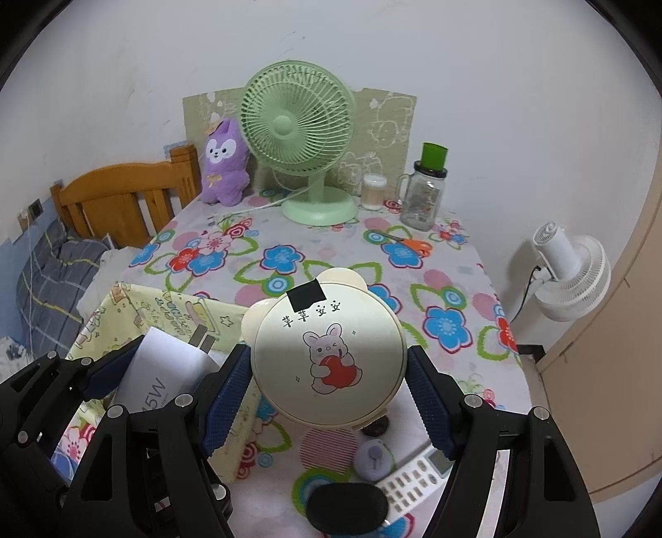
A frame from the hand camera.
What's the range from the camera to the spot at pixel (x=353, y=353)?
(A) 0.112 meters
(B) 0.181 meters
A
Distance to the spot at pixel (x=206, y=175) exceeds distance to the spot at pixel (x=205, y=372) by how much?
(A) 0.674 meters
(B) 0.414 meters
B
Which is closer: the spot at pixel (x=265, y=419), the spot at pixel (x=372, y=275)?
(A) the spot at pixel (x=372, y=275)
(B) the spot at pixel (x=265, y=419)
B
Distance of the spot at pixel (x=284, y=476) from the lens?
(A) 0.067 meters
(B) 0.095 meters
(C) 0.135 meters
(D) 0.192 meters
D
